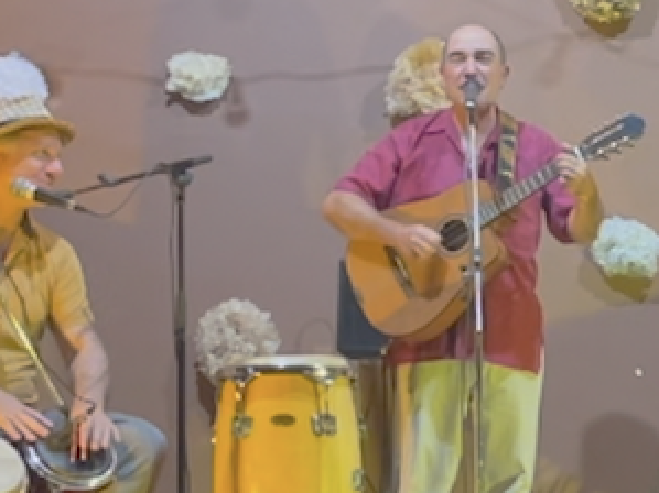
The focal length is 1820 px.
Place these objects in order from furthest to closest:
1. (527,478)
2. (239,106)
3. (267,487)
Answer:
(239,106), (527,478), (267,487)

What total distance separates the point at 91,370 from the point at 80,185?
2.89 ft

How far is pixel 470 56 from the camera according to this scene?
4.83 m

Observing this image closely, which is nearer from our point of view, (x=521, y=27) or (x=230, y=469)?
(x=230, y=469)

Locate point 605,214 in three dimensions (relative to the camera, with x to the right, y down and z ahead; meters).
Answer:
(0.84, -0.10, 5.52)

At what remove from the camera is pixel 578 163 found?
178 inches

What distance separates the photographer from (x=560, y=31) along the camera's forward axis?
5565 mm

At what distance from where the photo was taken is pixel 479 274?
4.18 m

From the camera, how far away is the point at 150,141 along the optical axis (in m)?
5.58

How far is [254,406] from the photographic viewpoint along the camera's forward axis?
394 cm

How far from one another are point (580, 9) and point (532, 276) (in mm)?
1045

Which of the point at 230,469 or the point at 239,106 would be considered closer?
the point at 230,469

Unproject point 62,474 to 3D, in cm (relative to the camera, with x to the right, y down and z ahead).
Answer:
(-64, 55, 445)

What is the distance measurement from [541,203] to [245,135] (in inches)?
43.1

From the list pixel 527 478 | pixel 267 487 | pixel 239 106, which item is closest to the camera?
pixel 267 487

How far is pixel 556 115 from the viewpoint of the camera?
553 cm

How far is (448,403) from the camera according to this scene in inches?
188

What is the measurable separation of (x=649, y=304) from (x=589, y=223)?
0.78 metres

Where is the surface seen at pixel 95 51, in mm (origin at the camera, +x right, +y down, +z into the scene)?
(-703, -589, 5615)

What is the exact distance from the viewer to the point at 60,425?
460 centimetres

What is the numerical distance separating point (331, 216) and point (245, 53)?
896mm

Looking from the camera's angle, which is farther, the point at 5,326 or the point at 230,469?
the point at 5,326

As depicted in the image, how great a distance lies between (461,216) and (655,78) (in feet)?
3.62
